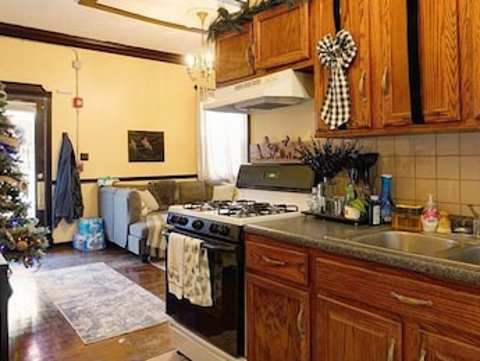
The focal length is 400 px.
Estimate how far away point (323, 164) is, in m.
2.328
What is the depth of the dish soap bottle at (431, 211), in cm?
188.5
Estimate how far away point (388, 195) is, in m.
2.066
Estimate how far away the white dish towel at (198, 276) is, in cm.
225.0
